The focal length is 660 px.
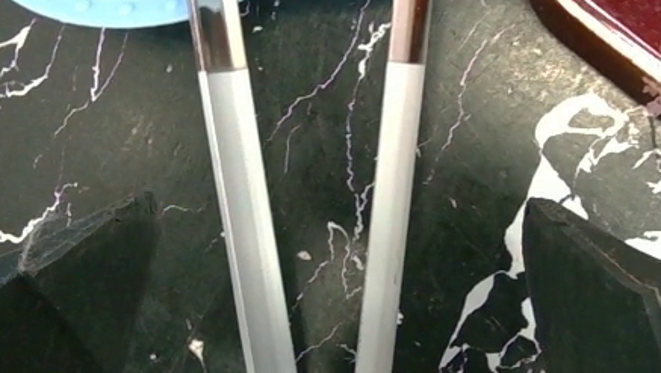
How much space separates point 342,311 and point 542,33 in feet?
0.306

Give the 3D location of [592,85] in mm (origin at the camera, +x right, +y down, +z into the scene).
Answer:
(68, -26, 166)

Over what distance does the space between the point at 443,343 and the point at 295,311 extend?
0.139 feet

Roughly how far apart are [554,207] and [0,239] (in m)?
0.170

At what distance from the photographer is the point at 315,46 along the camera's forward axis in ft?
0.603

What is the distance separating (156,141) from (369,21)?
7.3cm

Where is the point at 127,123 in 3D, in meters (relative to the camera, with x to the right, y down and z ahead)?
(-0.061, -0.019, 0.200)

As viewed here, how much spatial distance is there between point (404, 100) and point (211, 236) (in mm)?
73

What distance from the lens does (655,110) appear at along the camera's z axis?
0.532ft

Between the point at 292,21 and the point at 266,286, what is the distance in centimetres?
7.4

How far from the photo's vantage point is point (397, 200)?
165 millimetres

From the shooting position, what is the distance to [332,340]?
18.7 cm

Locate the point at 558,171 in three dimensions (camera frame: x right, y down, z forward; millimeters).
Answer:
(60, -4, 169)

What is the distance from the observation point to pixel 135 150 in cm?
20.0

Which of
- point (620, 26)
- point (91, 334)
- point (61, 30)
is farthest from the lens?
point (61, 30)

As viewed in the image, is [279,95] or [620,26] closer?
[620,26]

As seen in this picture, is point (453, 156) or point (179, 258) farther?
point (179, 258)

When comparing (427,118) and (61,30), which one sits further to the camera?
(61,30)

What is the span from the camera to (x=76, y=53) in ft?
0.667

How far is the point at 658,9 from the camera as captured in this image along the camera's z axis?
0.158 m

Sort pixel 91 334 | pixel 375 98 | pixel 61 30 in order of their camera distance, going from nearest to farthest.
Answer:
pixel 91 334
pixel 375 98
pixel 61 30

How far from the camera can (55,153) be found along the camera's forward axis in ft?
0.678

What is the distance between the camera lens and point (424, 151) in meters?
0.178
